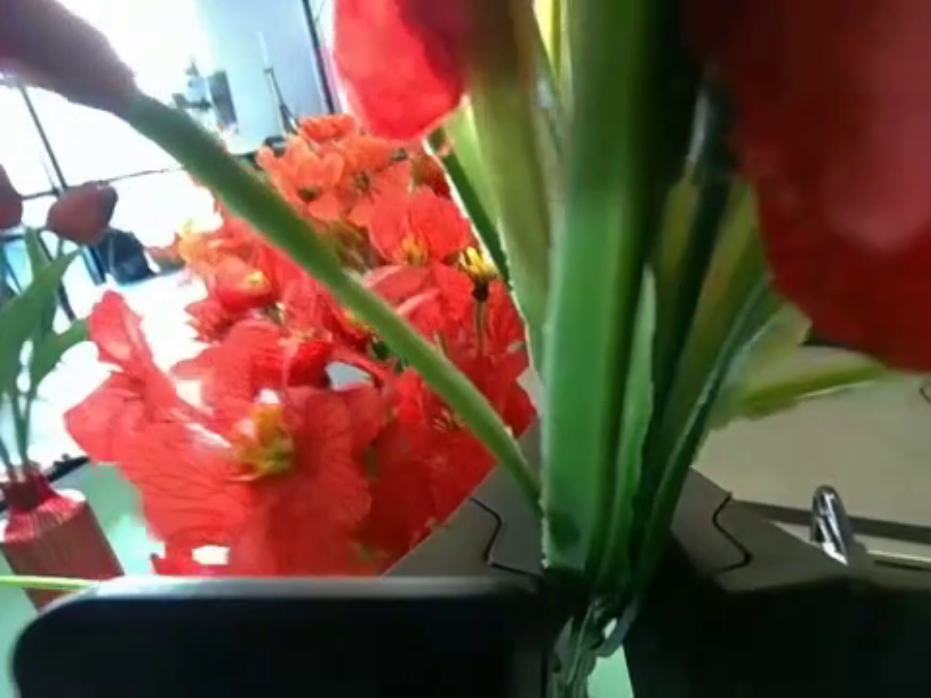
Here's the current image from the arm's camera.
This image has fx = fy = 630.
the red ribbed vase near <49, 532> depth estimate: 45.7 centimetres
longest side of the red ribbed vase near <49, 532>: 8.4 centimetres
